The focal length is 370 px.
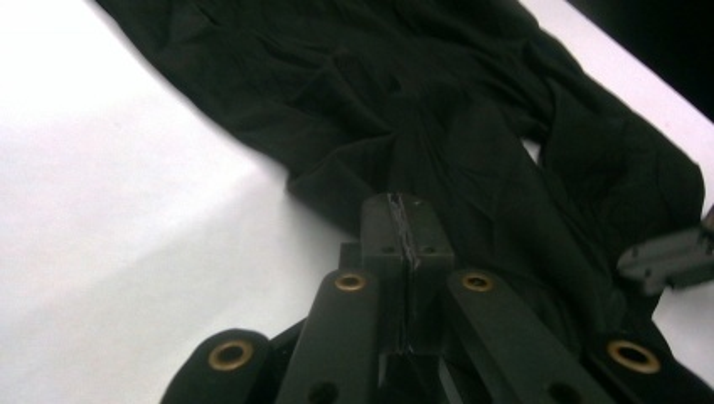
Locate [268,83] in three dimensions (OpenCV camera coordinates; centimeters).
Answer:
(-4.6, -6.2, 19.1)

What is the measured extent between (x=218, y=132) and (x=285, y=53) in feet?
0.218

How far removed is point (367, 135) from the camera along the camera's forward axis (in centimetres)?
19.4

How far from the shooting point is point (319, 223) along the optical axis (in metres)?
0.164

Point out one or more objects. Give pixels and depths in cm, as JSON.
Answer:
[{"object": "dark cloth", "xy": [438, 108], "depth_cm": 22.3}]

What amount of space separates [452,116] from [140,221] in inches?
6.95

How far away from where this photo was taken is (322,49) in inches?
8.45

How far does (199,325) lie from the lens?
12.7cm

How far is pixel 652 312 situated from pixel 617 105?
6.34 inches

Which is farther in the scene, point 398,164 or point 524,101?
point 524,101

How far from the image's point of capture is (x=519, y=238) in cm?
20.4

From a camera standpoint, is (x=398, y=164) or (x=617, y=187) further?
(x=617, y=187)

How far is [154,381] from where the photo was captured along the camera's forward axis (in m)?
0.115

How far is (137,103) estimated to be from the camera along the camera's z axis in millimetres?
161

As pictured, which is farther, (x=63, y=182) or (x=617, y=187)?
(x=617, y=187)

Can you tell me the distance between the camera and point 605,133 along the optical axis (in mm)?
251

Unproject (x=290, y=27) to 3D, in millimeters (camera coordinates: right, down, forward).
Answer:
(-40, -104, 217)

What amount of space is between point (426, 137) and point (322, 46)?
0.082 m
